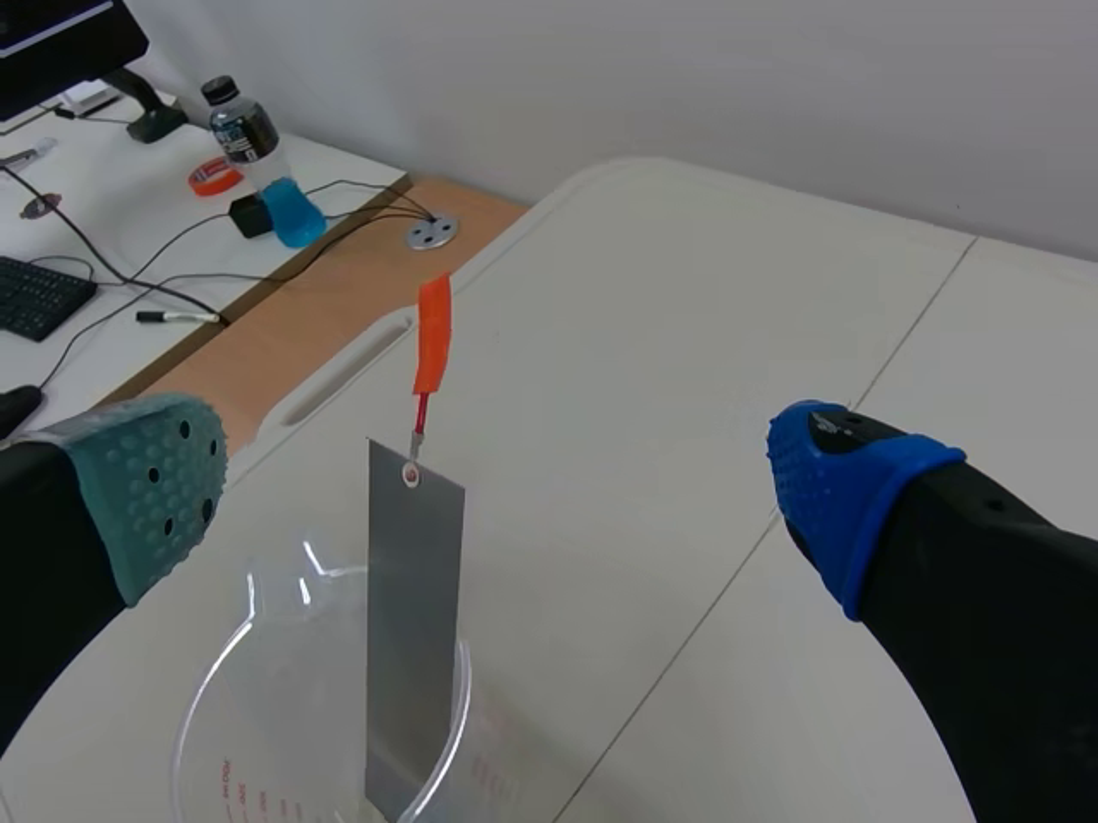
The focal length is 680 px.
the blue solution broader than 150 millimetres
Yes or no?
No.
